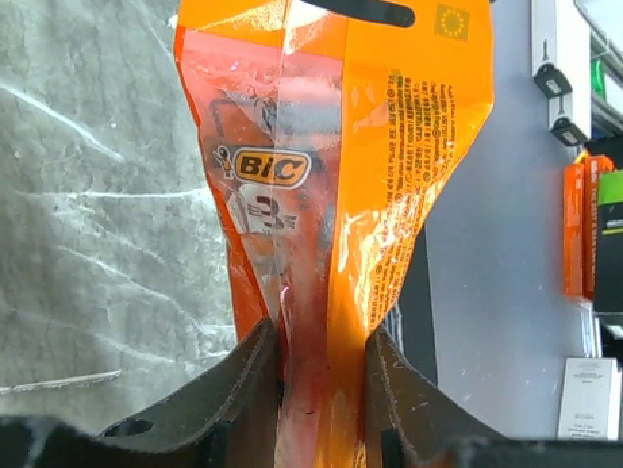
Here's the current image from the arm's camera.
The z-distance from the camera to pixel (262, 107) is 4.5 in.
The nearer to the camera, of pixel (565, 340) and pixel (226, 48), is pixel (226, 48).
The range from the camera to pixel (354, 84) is 4.5 in.
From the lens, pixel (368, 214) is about 4.7 in away.
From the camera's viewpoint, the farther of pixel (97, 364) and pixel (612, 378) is pixel (612, 378).
